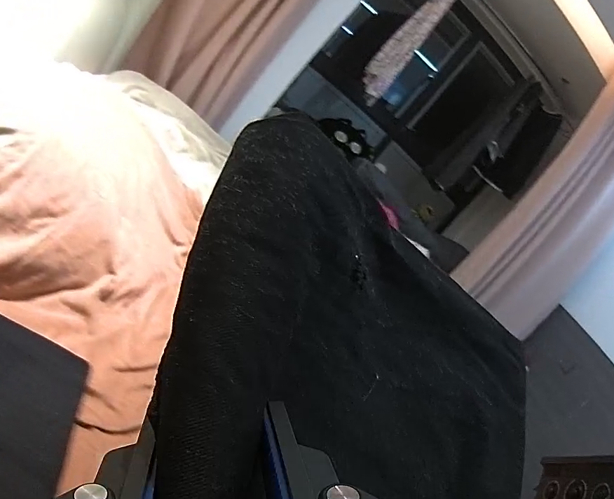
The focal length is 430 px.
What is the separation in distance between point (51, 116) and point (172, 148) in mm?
482

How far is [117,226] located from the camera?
0.594m

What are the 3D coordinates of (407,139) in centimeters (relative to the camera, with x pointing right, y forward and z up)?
(66.8, 270.5, 71.1)

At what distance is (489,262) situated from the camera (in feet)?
6.444

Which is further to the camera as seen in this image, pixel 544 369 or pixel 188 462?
pixel 544 369

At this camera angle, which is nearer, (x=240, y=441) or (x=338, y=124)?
(x=240, y=441)

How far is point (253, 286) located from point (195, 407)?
0.037m

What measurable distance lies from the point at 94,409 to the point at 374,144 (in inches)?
100.73

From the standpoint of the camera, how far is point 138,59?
5.084 ft

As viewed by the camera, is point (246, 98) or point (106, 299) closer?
point (106, 299)

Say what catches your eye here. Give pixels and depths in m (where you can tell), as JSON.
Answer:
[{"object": "bed", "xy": [41, 249], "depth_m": 0.470}, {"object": "pants", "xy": [321, 263]}]

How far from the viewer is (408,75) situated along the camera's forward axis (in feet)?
8.407

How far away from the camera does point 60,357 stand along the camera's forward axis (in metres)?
0.379

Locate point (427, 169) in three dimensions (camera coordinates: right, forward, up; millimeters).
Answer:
(738, 2539, 484)

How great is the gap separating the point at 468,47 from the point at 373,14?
2.197 feet

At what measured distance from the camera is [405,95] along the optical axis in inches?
102.87

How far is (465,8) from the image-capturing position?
7.342 feet

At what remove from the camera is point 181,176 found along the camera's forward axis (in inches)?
38.93
